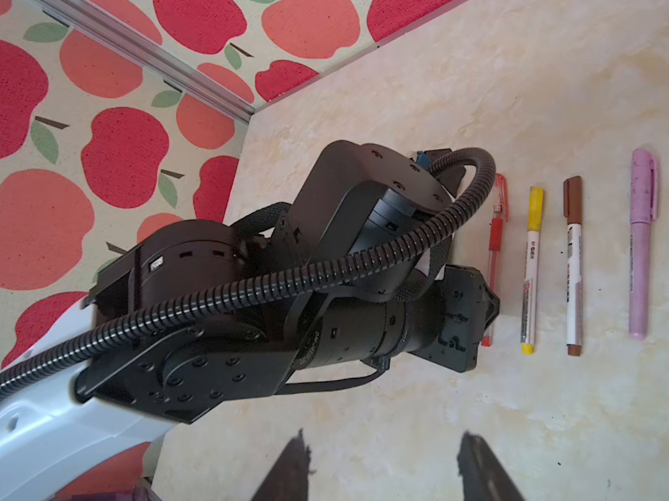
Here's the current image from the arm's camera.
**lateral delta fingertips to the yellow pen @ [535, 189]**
right: 143 mm

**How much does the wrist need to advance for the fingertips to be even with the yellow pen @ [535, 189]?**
about 274 mm

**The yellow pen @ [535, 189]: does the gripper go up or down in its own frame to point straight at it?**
down

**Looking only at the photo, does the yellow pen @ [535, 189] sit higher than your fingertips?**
yes

